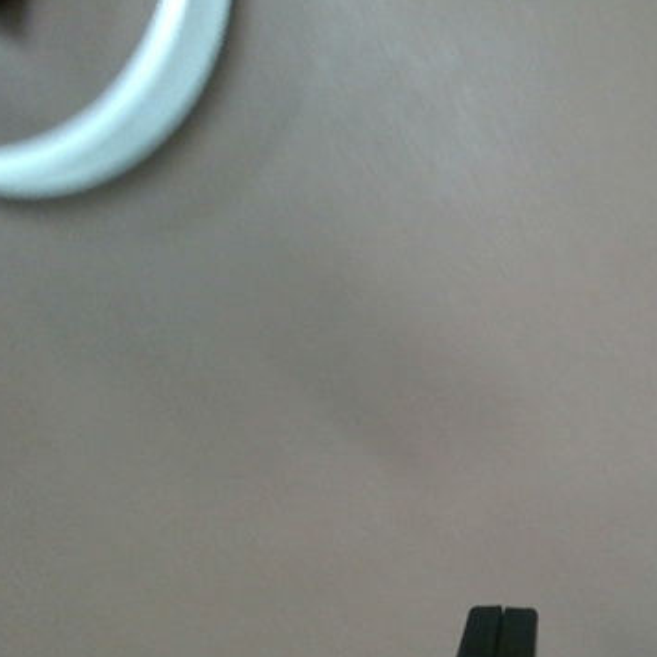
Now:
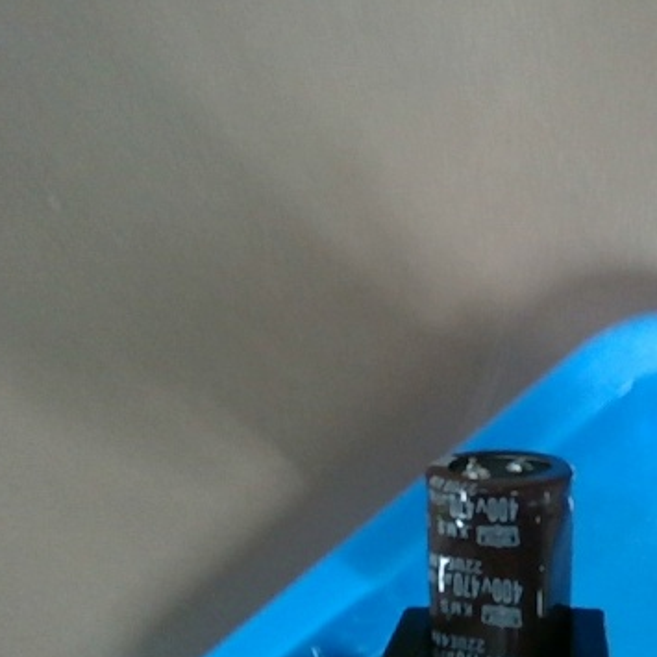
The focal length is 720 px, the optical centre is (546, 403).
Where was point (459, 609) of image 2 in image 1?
moved
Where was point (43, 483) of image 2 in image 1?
out of view
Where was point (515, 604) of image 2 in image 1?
out of view
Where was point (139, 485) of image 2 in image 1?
out of view
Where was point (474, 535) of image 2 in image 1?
out of view
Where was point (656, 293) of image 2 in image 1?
out of view
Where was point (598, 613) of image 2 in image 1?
on the gripper
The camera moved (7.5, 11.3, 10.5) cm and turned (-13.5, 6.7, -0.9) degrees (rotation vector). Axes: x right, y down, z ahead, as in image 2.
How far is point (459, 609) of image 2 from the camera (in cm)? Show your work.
Same point in image 1: it moved, so can't triangulate
Depth by eye: about 13.7 cm
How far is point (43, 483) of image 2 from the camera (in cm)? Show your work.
Same point in image 1: out of view, so can't triangulate
Depth by eye: about 20.8 cm
